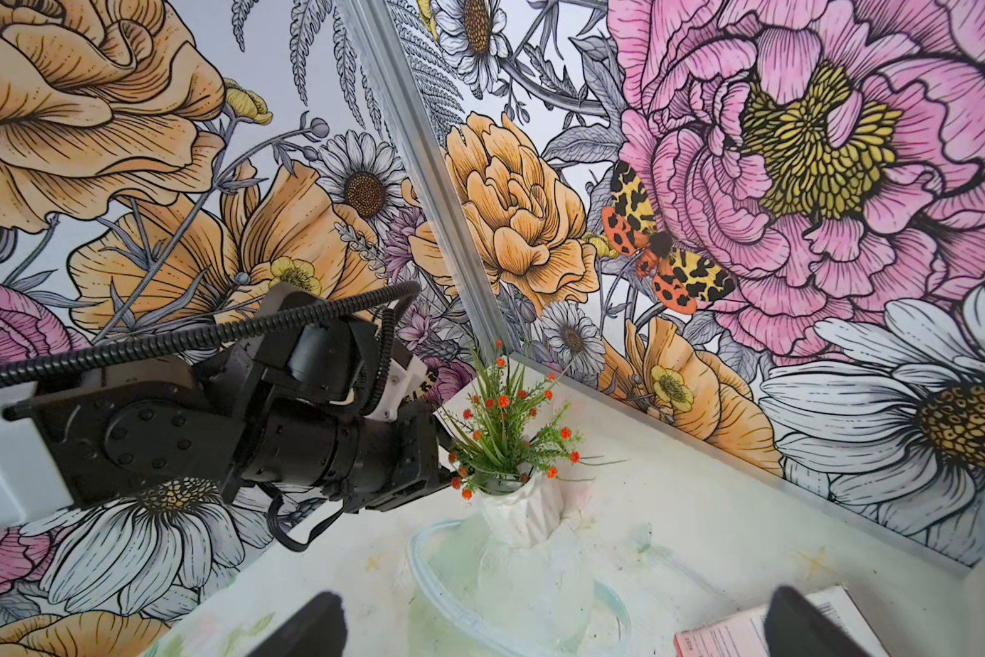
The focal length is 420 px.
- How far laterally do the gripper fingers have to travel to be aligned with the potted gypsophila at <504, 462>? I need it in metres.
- 0.048m left.
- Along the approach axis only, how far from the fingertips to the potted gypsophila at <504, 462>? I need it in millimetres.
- About 277mm.
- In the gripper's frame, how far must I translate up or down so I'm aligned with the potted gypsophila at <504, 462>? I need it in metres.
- 0.180m down.
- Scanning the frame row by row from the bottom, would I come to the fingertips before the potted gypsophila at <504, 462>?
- Yes.
